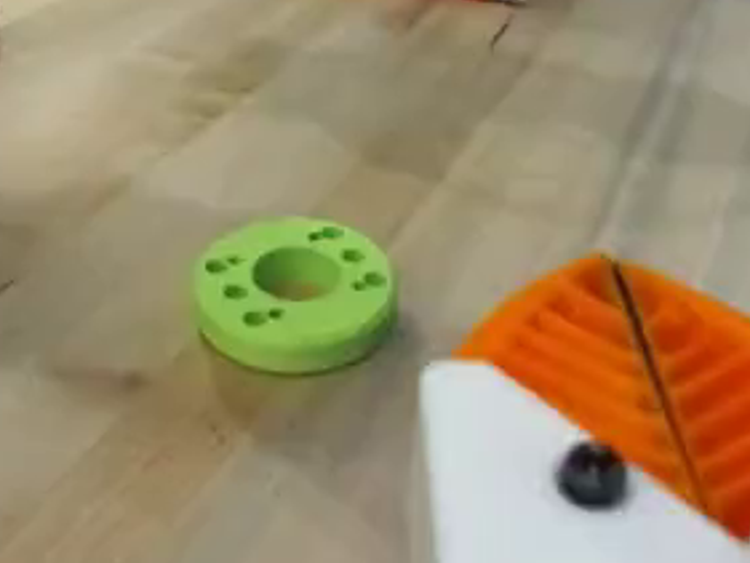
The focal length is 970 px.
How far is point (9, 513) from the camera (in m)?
0.334
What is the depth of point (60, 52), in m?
0.615
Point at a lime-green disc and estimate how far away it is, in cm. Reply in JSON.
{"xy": [294, 284], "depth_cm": 43.7}
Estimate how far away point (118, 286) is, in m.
0.436
